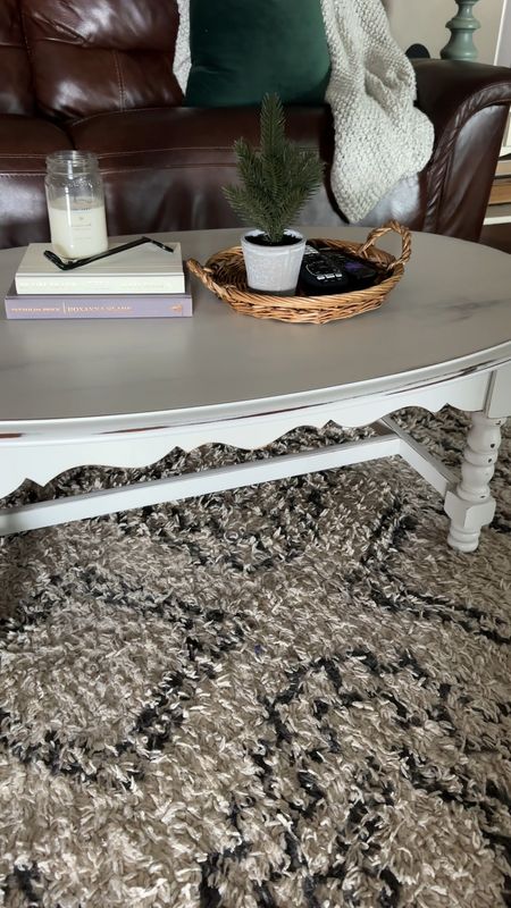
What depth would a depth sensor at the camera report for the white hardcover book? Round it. 152 cm
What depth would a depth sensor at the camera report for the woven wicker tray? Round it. 152 cm
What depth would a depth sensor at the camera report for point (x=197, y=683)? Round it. 154 cm
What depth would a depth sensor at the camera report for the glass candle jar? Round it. 158 cm
